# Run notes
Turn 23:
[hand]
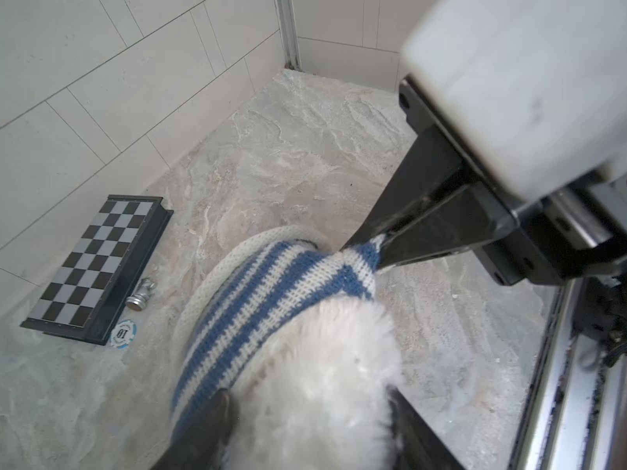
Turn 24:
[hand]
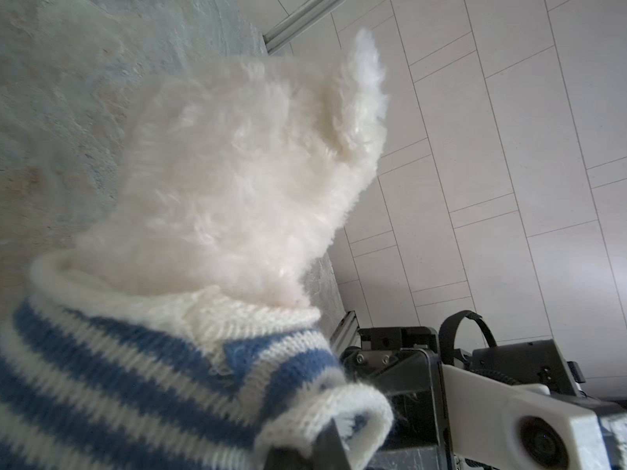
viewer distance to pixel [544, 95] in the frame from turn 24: 568 millimetres
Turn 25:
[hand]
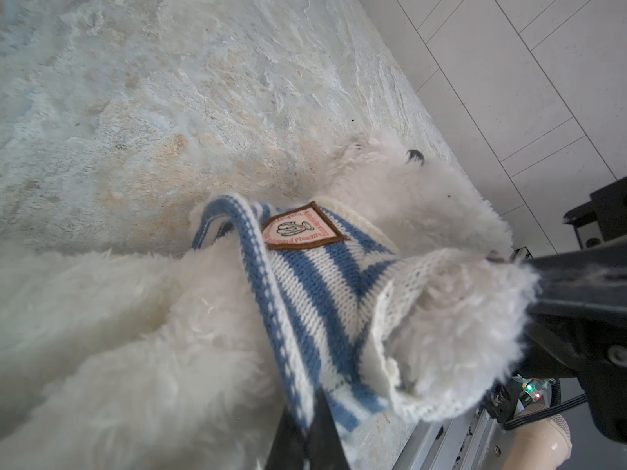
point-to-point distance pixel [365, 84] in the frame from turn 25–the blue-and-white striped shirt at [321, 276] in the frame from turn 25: 473 millimetres
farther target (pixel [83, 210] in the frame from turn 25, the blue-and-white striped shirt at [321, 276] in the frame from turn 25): Pixel [83, 210] in the frame from turn 25
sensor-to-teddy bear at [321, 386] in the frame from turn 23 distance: 81 millimetres
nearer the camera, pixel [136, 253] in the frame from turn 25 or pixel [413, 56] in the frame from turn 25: Pixel [136, 253] in the frame from turn 25
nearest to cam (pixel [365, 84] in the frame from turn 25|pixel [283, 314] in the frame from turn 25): Pixel [283, 314] in the frame from turn 25
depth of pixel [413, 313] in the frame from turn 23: 360 millimetres
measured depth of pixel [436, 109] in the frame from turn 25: 643 millimetres
